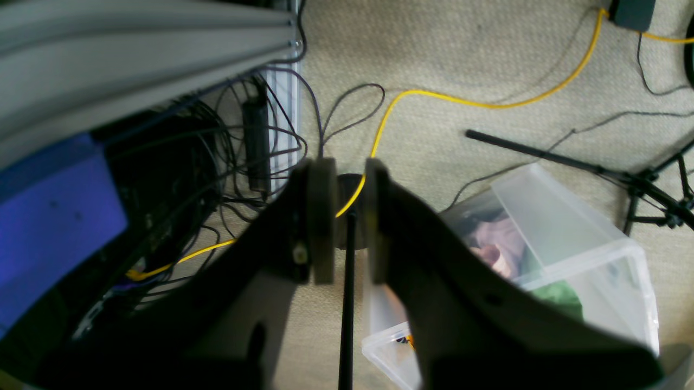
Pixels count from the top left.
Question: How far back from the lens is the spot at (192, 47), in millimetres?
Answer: The spot at (192, 47) has a depth from the camera of 232 mm.

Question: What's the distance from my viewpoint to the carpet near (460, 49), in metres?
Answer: The carpet near (460, 49) lies at roughly 0.581 m from the camera.

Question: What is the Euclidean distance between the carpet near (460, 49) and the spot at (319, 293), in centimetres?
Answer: The estimated distance from the spot at (319, 293) to the carpet near (460, 49) is 78.0 cm.

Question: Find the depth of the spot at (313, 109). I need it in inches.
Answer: From where the picture was taken, the spot at (313, 109) is about 25.8 in away.

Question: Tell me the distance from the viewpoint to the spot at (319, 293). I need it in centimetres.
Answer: The spot at (319, 293) lies at roughly 96.2 cm from the camera.

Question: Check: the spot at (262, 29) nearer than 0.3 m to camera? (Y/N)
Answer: N

